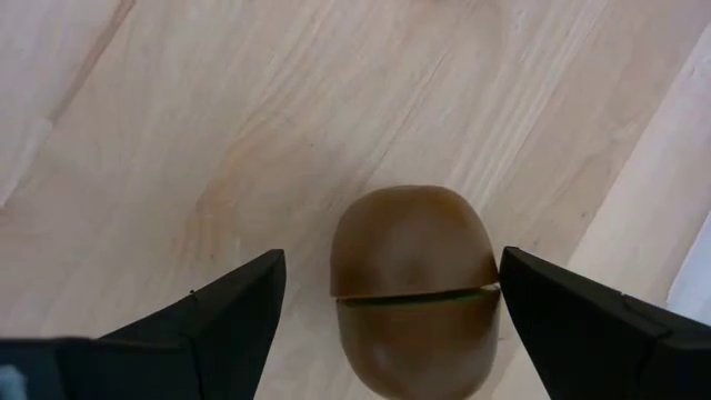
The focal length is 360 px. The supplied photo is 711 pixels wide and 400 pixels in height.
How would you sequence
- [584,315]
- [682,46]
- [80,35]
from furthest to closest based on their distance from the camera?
[682,46], [80,35], [584,315]

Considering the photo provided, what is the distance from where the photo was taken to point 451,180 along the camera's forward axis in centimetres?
13.8

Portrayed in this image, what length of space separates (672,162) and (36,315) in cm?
25.3

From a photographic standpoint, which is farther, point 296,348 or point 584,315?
point 296,348

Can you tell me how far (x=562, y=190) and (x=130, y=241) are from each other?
0.538 ft

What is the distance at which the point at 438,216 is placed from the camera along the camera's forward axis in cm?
10.0

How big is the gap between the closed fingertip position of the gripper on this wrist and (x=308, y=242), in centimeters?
3.4

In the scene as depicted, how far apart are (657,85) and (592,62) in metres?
0.034

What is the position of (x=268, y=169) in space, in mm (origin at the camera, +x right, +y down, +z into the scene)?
(-30, -11, 124)

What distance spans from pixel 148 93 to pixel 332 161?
0.207 feet

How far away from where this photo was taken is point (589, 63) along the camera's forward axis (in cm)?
14.6

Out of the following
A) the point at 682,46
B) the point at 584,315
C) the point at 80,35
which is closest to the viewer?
the point at 584,315

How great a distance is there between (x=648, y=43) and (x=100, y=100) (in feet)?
0.690

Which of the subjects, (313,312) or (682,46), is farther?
(682,46)

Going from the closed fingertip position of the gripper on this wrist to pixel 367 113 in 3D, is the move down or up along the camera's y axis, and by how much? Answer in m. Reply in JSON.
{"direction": "up", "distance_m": 0.050}

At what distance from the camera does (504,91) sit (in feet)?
0.456

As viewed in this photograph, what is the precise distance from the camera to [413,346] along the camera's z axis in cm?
9.1

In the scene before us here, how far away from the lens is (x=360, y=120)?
12.9 cm

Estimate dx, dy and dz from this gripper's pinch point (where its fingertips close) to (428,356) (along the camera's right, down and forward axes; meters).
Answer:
(0.008, 0.020, -0.018)

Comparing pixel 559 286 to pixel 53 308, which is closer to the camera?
pixel 559 286

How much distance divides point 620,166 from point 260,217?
15.1 centimetres

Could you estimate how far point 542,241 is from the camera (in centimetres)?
14.9

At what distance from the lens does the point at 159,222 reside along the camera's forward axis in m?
0.118

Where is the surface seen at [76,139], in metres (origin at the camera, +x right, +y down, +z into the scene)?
(-0.087, -0.020, 0.111)

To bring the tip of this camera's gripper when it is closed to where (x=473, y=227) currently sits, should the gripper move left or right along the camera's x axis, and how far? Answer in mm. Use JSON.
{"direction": "right", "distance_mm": 24}

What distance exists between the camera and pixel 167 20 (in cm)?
11.3

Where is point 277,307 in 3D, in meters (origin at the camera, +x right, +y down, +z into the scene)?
(-0.021, 0.028, 0.096)
